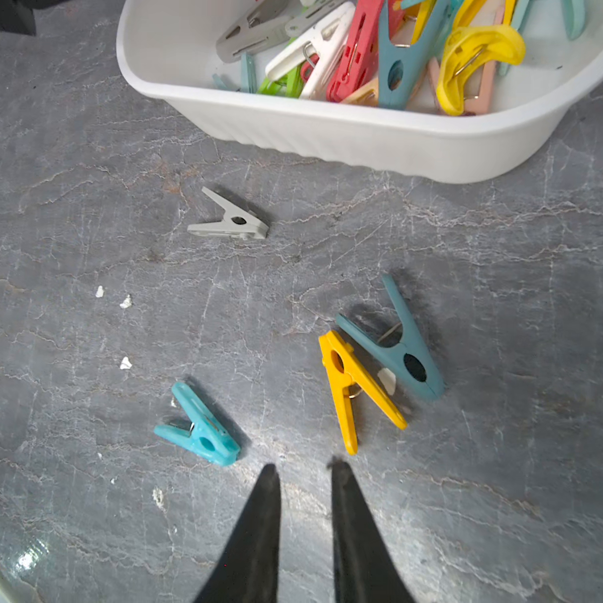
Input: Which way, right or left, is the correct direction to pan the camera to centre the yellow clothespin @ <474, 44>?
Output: right
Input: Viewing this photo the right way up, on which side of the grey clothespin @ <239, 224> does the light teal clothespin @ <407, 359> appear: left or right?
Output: right
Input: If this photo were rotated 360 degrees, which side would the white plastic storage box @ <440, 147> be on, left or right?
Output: right
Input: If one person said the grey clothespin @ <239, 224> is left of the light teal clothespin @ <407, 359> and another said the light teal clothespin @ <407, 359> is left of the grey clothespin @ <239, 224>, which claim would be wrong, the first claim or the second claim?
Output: the second claim
